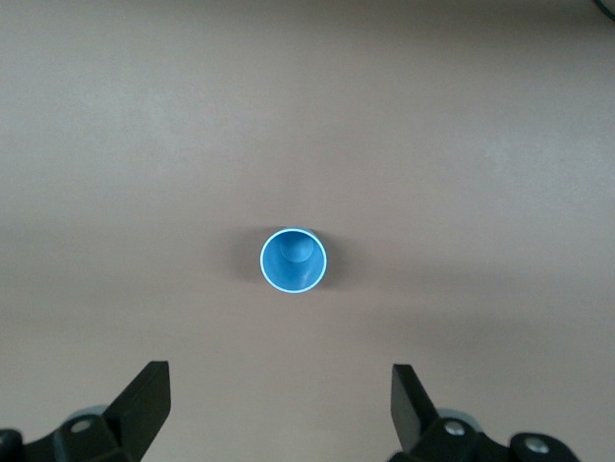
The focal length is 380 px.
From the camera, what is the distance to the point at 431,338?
56.7 centimetres

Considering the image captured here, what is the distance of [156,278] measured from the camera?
22.33 inches

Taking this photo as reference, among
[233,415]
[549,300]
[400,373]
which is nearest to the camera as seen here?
[400,373]

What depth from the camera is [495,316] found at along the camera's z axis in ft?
1.833

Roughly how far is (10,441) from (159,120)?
19.76 inches

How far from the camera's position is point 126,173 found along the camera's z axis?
54.8 centimetres

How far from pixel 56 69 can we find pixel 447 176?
1.867 ft

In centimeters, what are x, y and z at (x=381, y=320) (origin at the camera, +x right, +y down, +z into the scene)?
(11.1, 13.4, 56.6)

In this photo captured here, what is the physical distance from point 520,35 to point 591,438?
1.991 ft

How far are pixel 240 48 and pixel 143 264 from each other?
0.339 meters

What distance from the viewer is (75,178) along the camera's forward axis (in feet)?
1.806

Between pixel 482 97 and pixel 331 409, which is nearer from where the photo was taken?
pixel 482 97

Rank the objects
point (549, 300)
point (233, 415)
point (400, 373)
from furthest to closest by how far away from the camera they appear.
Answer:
1. point (233, 415)
2. point (549, 300)
3. point (400, 373)

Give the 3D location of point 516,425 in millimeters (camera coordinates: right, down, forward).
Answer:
(324, 301, 580)

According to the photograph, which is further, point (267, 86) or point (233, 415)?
point (233, 415)

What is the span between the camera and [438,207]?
541 mm

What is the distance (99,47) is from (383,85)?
396 mm

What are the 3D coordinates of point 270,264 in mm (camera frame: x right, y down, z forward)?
(-48, 44, 494)

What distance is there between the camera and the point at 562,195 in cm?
53.2

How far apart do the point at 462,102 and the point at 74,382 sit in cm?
71.8

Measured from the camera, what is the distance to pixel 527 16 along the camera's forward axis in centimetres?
50.3

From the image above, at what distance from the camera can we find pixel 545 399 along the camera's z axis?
57.3cm
